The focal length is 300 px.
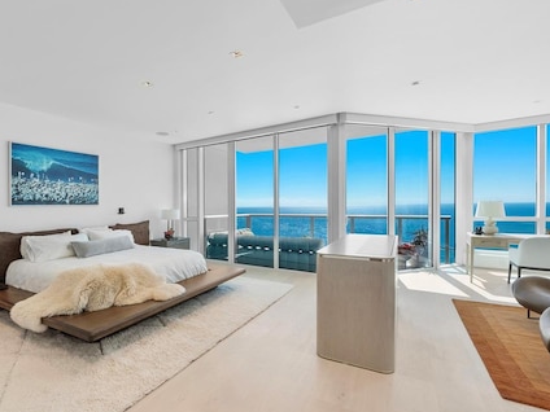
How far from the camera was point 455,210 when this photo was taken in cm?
628

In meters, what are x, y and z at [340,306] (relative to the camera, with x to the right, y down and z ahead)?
(0.49, 0.80, 2.48)

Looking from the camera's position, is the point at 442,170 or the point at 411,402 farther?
the point at 442,170

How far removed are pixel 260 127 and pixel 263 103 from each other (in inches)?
53.6

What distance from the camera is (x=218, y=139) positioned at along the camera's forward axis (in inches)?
239

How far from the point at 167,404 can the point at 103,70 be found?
3.08 meters

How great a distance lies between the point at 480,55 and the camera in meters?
3.26

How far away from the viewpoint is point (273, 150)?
580 cm

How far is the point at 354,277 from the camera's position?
96.8 inches

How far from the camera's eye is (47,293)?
252cm

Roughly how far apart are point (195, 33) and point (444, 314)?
3.84 meters

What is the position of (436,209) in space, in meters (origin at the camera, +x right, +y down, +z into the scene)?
(2.83, 0.08, 6.04)

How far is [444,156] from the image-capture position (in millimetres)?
6214

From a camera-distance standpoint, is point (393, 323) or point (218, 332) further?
point (218, 332)

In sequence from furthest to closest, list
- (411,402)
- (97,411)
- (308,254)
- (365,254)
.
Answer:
(308,254)
(365,254)
(411,402)
(97,411)

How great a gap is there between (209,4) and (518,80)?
148 inches

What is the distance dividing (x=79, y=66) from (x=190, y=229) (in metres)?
4.27

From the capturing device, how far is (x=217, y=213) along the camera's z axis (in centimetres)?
642

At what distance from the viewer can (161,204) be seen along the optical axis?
20.4 feet

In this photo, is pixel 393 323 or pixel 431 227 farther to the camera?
pixel 431 227

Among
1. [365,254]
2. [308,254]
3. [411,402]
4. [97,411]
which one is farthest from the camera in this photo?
[308,254]

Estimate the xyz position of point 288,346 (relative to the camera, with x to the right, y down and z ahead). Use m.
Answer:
(0.09, 1.25, 2.66)

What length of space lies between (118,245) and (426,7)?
14.1 ft
